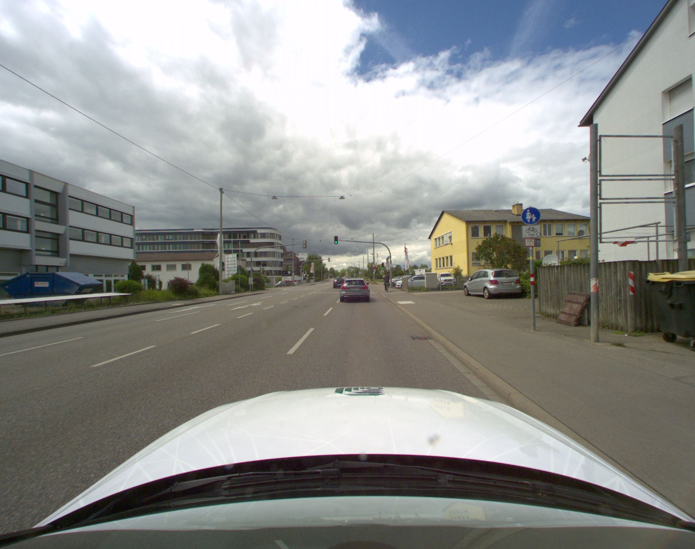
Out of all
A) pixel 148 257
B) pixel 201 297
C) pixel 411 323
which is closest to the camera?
pixel 411 323

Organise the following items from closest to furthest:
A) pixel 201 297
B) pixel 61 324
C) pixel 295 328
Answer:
pixel 295 328 < pixel 61 324 < pixel 201 297

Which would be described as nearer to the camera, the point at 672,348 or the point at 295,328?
the point at 672,348

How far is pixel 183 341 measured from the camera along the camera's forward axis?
752 cm

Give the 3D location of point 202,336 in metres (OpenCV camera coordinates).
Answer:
(-3.94, 1.66, 8.13)

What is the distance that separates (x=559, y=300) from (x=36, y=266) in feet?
148

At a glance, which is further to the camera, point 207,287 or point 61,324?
point 207,287

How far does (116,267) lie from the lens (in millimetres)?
43757

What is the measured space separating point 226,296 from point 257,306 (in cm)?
1222

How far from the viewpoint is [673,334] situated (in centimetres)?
532

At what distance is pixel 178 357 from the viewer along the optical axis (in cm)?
603

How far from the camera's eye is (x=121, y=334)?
8962mm

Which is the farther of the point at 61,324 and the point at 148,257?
the point at 148,257

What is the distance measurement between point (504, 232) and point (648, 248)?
25.1m

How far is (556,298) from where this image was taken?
28.2ft

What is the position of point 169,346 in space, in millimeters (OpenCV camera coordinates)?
(-4125, 1644, 6933)

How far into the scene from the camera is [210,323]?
425 inches

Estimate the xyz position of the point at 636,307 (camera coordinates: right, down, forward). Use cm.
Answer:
(632, 71, 627)

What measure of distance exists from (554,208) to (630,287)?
148ft

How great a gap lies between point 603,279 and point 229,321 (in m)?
11.3

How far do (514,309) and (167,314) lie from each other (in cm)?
1560

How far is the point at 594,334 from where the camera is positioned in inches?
252

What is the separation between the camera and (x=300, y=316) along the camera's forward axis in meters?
12.1
